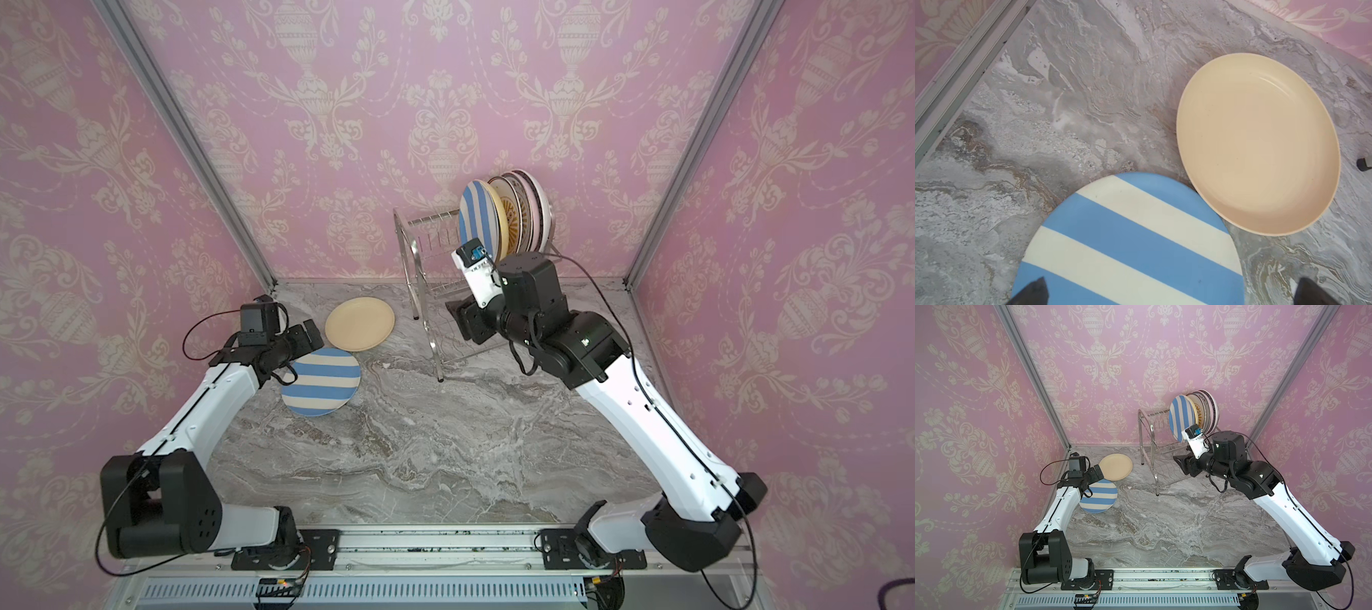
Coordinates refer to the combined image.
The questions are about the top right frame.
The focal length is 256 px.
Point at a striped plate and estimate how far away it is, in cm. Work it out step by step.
Pixel: (1133, 258)
Opposite edges: (1016, 275), (1242, 275)
Apparent size = 1242 − 1016 = 226 px
Physical size ≈ 20.2 cm
Distance from the camera = focal length × physical size ÷ apparent size = 256 × 20.2 ÷ 226 = 22.9 cm
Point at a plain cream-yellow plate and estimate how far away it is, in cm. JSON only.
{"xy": [1258, 144], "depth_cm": 30.8}
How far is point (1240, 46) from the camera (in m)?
0.351
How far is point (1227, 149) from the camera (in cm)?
29.7
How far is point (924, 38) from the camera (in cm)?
26.7
